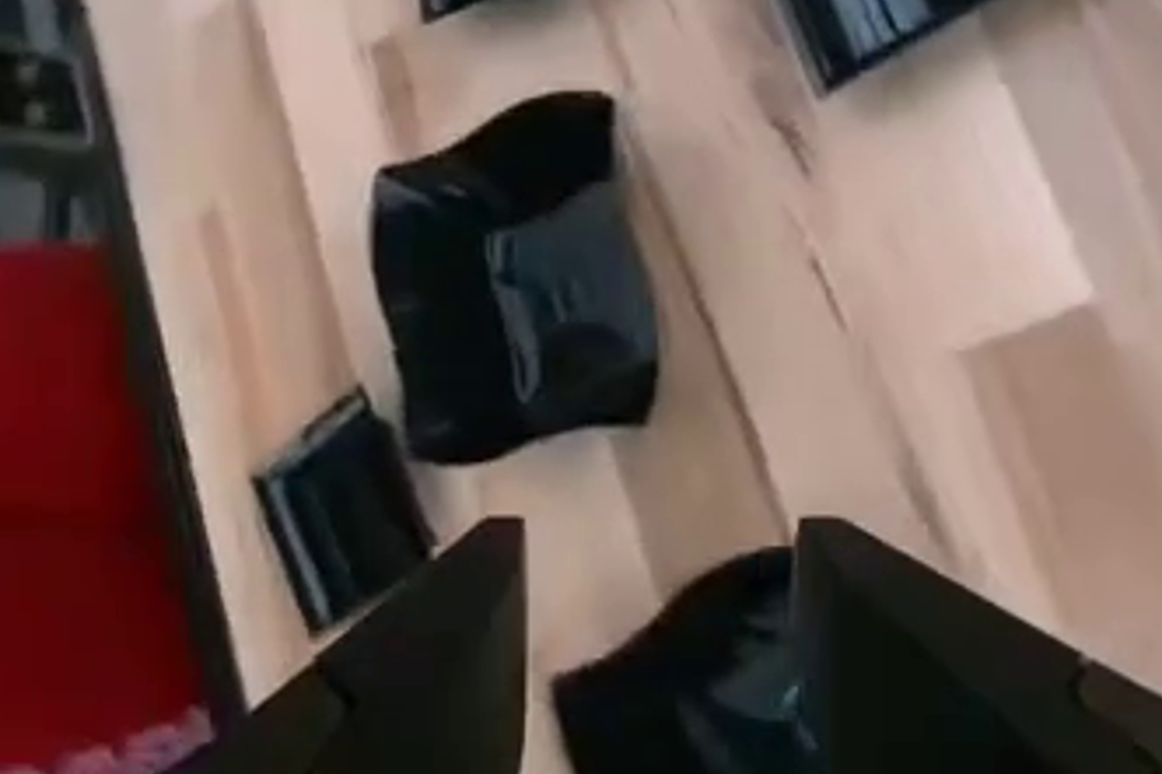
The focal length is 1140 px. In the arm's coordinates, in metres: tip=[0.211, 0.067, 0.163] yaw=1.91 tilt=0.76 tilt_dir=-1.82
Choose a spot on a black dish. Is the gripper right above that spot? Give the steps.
Black dish: pixel (719, 751)
Going straight down, the gripper lands at: (1119, 472)
Error right in the image ≈ -0.092 m
Error up in the image ≈ -0.075 m
Image right, in the arm's axes = (cos(yaw), sin(yaw)) = (cos(1.91), sin(1.91)) = (-0.333, 0.943)
Image up, in the arm's axes = (-sin(yaw), cos(yaw)) = (-0.943, -0.333)
Move = error right × image right + error up × image up = -0.092 × (-0.333, 0.943) + (-0.075) × (-0.943, -0.333) = (0.101, -0.062) m
Target = tip + move = (0.211, 0.067) + (0.101, -0.062) = (0.312, 0.005) m
Length of the move = √(0.101² + (-0.062)²) = 0.119 m
Lined up (within 0.02 m)? 0.119 ≥ 0.02, so no
